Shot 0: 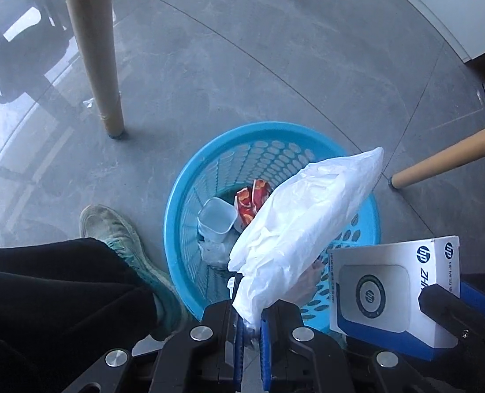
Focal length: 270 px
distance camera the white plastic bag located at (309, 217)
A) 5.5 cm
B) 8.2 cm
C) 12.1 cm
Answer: C
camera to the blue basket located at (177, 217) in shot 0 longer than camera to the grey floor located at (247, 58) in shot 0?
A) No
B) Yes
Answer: A
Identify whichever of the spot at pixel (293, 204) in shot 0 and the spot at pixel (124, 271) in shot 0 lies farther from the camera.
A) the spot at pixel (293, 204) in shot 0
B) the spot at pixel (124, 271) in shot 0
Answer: B
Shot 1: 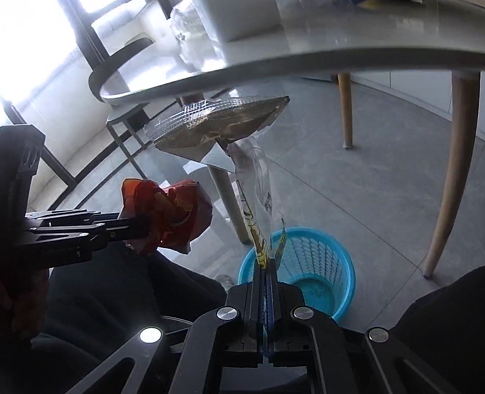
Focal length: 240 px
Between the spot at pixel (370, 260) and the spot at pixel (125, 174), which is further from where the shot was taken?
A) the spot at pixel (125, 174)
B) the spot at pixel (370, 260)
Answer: A
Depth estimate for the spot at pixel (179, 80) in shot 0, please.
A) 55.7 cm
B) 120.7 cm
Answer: A
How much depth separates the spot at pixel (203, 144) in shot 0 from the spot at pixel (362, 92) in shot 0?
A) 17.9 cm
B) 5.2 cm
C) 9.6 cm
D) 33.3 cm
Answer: C
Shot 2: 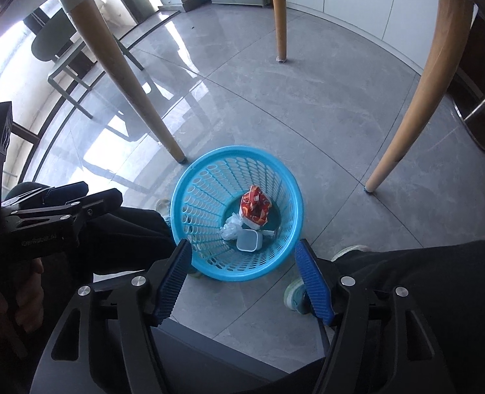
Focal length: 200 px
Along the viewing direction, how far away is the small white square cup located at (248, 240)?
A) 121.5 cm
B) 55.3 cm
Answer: B
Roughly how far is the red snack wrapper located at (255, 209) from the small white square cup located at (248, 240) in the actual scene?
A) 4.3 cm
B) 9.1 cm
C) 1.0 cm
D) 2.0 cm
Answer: B
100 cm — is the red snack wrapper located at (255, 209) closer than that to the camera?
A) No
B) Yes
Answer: B
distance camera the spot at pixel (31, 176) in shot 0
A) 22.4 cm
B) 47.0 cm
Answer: B
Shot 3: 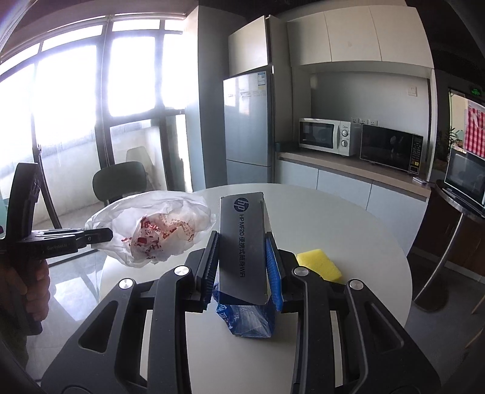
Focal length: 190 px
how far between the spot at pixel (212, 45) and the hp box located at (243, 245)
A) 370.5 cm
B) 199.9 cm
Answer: B
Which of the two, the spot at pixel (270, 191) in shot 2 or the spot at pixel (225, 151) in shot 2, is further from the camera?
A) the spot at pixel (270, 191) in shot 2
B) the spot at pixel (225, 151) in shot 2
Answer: A
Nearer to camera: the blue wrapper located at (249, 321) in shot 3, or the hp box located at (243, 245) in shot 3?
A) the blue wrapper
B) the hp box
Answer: B
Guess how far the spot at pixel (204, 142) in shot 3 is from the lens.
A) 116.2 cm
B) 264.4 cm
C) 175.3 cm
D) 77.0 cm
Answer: C
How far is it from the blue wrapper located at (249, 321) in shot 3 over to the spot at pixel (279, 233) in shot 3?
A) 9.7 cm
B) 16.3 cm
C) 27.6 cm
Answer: C
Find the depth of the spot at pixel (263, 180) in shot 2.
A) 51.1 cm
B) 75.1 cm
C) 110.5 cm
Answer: A
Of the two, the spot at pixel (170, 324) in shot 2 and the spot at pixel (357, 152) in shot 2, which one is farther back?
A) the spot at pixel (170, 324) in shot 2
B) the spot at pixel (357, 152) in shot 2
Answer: B
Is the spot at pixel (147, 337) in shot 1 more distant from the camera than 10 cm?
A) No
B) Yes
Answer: A
